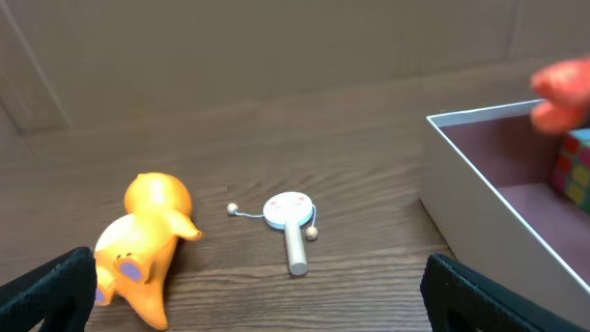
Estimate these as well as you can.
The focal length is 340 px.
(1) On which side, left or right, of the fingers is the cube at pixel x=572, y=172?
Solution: right
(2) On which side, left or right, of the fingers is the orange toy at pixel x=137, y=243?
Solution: left
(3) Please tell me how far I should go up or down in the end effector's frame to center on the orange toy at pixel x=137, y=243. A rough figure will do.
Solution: 10 cm down
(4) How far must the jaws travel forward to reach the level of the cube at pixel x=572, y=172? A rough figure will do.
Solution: 18 cm
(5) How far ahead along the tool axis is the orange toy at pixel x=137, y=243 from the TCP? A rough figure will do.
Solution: 12 cm
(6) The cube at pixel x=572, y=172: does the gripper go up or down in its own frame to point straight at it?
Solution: down
